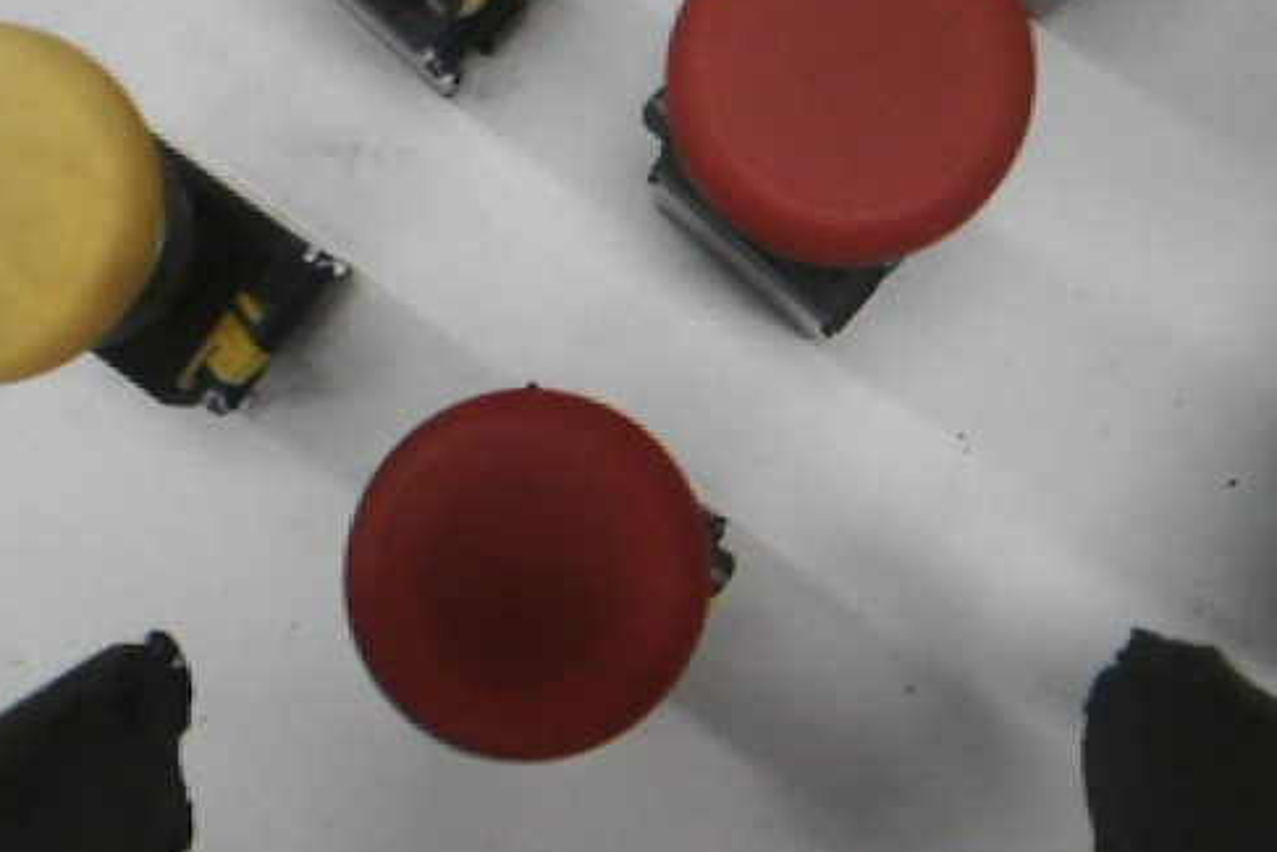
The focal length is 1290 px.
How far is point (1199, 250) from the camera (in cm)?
20.6
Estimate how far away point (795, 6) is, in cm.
13.3
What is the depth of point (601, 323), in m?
0.208
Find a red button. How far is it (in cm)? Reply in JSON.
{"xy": [848, 74], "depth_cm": 13.3}
